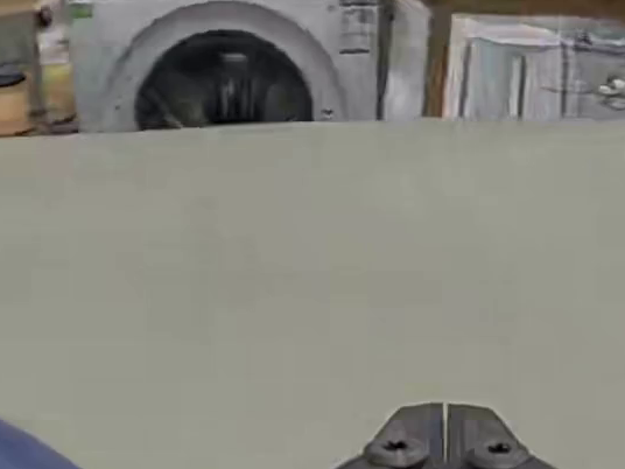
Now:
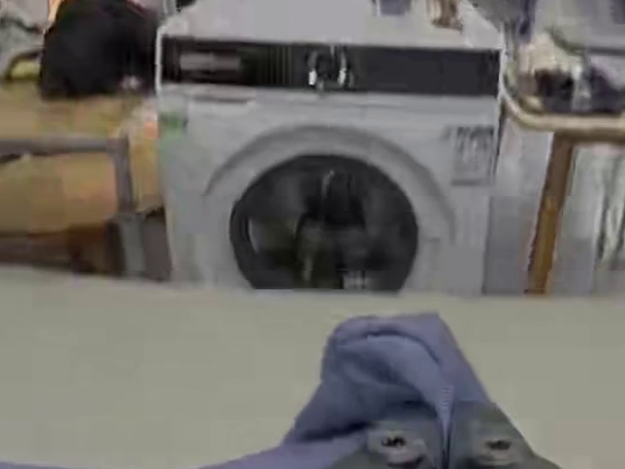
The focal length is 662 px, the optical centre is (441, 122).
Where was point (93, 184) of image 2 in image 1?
[6, 107]
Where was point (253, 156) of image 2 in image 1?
[154, 37]
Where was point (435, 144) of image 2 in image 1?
[321, 14]
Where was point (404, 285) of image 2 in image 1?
hidden
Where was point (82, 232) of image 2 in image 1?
out of view
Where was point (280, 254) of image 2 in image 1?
hidden
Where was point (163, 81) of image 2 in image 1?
out of view
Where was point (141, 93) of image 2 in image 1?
out of view
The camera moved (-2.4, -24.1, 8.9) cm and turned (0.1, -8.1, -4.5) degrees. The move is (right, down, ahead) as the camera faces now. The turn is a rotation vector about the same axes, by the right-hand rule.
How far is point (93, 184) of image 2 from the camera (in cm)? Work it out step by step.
Same point in image 1: (6, 107)
Lens distortion: too large to triangulate
Depth by eye ≈ 139.5 cm
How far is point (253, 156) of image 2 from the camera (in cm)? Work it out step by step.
Same point in image 1: (154, 37)
Lens distortion: too large to triangulate
Depth by eye ≈ 110.1 cm
